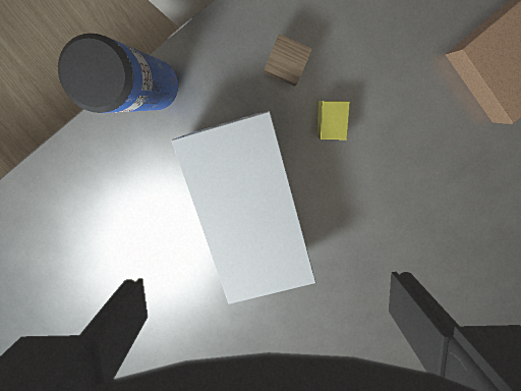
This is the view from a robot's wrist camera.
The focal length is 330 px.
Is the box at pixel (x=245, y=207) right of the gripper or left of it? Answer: left
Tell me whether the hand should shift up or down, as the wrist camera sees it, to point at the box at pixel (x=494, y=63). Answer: up
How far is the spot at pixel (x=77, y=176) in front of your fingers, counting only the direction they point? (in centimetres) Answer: 27.5 cm
